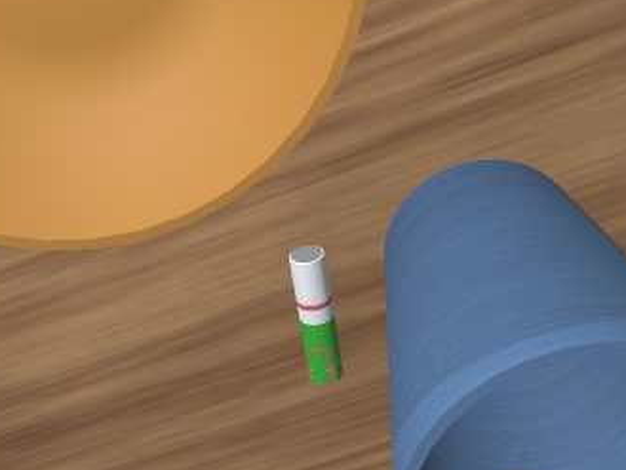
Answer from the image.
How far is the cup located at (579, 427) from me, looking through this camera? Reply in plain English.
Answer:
The depth is 0.287 m.
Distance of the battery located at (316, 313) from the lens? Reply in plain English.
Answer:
Somewhere near 0.313 m.
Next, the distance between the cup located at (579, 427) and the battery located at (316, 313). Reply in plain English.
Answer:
About 0.079 m.
